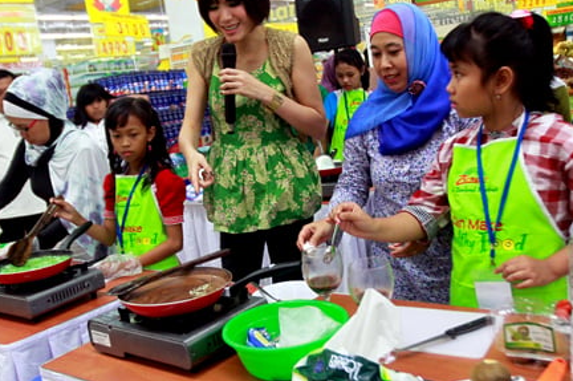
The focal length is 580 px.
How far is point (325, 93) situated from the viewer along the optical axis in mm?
5354

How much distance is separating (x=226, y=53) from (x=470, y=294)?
3.57 ft

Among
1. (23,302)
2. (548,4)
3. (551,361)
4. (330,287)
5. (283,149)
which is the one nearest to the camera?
(551,361)

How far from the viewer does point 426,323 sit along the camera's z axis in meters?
1.35

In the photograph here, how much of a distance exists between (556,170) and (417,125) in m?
0.48

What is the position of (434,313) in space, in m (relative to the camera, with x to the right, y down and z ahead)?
(0.36, 0.30, 1.41)

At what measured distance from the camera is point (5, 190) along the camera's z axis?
3.34 meters

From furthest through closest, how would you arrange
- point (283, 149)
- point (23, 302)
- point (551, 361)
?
point (283, 149), point (23, 302), point (551, 361)

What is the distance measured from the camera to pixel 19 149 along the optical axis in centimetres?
314

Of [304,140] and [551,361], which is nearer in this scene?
[551,361]

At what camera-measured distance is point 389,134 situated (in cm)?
182

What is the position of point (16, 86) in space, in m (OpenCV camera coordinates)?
(-1.24, -0.47, 2.74)

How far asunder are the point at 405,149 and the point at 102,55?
8.72 metres

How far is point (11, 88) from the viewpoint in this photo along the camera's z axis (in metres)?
2.74

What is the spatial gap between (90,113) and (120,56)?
16.0ft

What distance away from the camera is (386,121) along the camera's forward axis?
182 cm

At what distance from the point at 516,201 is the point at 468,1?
9.95 m

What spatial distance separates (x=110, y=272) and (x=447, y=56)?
141 cm

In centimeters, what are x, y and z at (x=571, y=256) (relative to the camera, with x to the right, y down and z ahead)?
(55, 13, 110)

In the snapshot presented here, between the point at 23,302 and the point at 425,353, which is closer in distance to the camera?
the point at 425,353

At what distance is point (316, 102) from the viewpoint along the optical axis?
205 centimetres

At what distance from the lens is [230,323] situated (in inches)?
51.6

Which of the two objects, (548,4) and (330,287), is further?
(548,4)
